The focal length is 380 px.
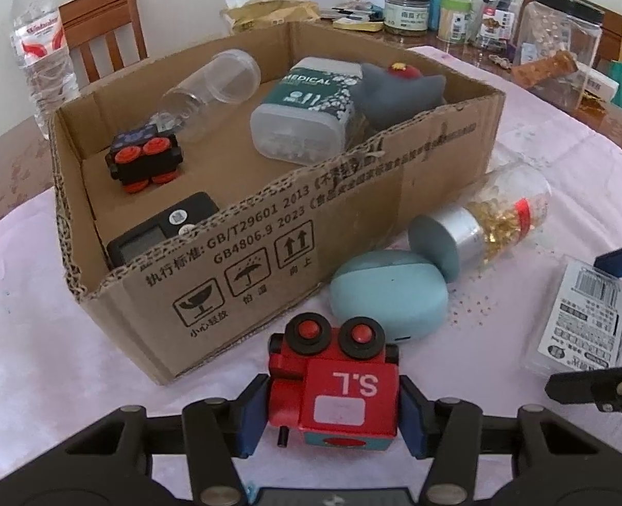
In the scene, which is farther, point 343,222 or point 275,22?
point 275,22

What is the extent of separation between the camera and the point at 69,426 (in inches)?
5.91

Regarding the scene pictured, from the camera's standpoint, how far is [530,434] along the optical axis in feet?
0.236

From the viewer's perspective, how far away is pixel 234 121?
0.314 meters

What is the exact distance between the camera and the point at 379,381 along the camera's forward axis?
130mm

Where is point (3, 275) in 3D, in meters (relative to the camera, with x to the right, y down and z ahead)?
(-0.235, 0.010, 0.223)

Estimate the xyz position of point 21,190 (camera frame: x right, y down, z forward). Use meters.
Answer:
(-0.298, -0.073, 0.309)

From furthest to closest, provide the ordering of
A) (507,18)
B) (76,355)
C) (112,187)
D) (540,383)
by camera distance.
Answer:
(507,18), (112,187), (76,355), (540,383)

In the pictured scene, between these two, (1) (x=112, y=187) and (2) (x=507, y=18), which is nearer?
(1) (x=112, y=187)

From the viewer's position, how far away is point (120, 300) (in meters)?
0.121

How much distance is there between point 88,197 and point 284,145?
154 millimetres

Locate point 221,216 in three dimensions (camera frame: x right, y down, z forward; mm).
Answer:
(-32, -13, 133)

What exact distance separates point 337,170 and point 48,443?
19.4cm

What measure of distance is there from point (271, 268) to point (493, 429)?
0.111 m

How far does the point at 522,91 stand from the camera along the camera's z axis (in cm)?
38.6

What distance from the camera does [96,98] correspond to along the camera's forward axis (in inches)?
10.80

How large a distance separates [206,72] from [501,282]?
0.263 metres

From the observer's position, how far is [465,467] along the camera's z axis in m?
0.062

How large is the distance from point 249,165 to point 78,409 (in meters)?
0.192

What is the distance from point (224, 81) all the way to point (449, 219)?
0.218 meters

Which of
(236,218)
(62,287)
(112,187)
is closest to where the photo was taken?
(236,218)

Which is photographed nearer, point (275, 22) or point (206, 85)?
point (206, 85)

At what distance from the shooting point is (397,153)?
0.563 ft
